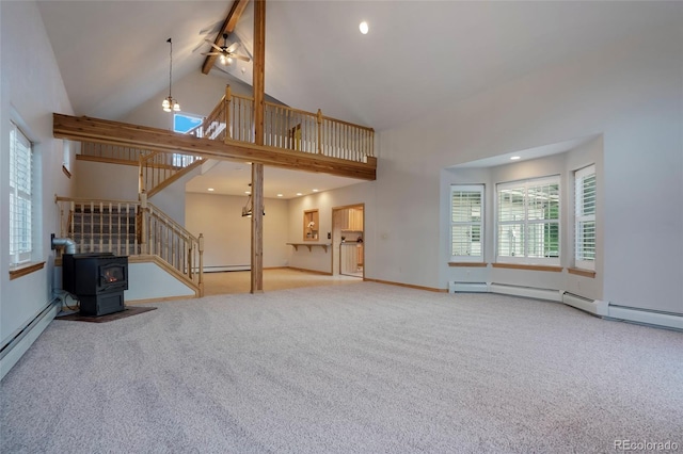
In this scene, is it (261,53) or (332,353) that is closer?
(332,353)

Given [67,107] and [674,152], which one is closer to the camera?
[674,152]

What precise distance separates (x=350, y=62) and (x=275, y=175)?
2.94m

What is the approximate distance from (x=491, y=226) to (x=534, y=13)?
3.71 m

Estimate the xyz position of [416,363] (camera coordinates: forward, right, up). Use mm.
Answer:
(2932, 659, -1201)

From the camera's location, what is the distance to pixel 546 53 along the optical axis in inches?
199

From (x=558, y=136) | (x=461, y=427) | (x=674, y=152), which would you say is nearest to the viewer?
(x=461, y=427)

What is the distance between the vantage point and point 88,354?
10.4 feet

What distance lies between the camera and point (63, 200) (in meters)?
4.99

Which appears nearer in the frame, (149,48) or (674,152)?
(674,152)

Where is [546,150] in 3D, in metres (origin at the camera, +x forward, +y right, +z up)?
(5.62, 3.45, 1.28)

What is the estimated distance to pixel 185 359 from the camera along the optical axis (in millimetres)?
3021

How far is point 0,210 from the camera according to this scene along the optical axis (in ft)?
8.82

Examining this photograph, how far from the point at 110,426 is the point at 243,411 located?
74 cm

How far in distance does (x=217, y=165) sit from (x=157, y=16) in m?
2.69

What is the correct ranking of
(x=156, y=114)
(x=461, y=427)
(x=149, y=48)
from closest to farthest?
(x=461, y=427), (x=149, y=48), (x=156, y=114)

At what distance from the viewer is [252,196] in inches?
257

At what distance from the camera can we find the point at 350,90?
7469mm

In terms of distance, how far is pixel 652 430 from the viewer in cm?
195

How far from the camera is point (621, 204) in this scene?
4.55 m

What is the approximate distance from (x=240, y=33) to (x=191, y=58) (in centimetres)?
170

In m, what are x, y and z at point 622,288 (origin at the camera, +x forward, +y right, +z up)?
(4.55, 3.82, -0.83)

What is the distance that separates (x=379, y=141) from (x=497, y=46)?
3.51 metres
